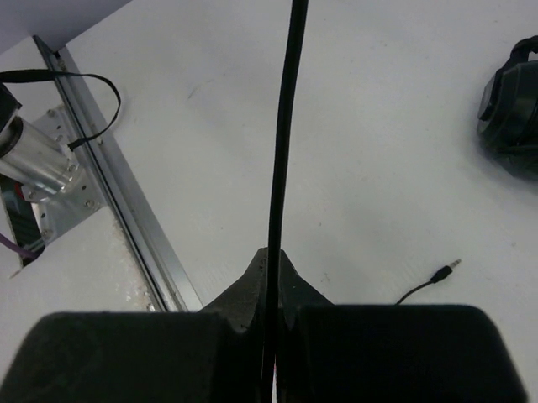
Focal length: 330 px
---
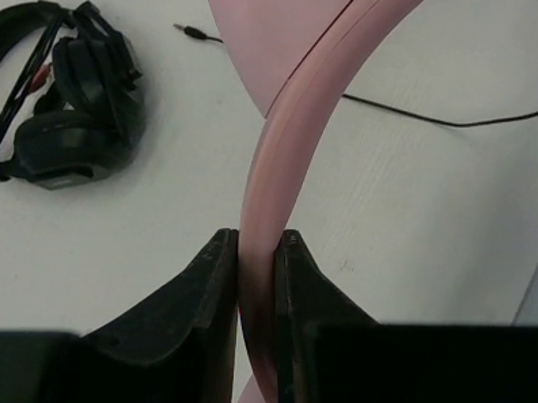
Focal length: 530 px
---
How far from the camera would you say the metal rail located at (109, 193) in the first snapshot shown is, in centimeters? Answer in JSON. {"result_cm": 40.6}
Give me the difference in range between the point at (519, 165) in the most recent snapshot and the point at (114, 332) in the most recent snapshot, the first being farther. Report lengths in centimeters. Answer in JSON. {"result_cm": 28.6}
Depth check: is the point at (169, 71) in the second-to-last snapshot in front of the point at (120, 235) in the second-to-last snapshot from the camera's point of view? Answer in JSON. {"result": false}
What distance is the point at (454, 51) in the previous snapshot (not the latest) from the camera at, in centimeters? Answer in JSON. {"result_cm": 38.1}
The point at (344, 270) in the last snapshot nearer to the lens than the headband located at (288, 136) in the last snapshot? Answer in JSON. {"result": false}
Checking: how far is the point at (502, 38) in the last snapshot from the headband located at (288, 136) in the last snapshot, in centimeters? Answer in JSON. {"result_cm": 33.2}
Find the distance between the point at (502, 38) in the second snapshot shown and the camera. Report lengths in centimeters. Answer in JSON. {"result_cm": 38.4}
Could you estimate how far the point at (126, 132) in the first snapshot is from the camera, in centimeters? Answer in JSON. {"result_cm": 44.1}
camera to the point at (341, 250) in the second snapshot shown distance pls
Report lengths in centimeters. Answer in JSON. {"result_cm": 39.0}
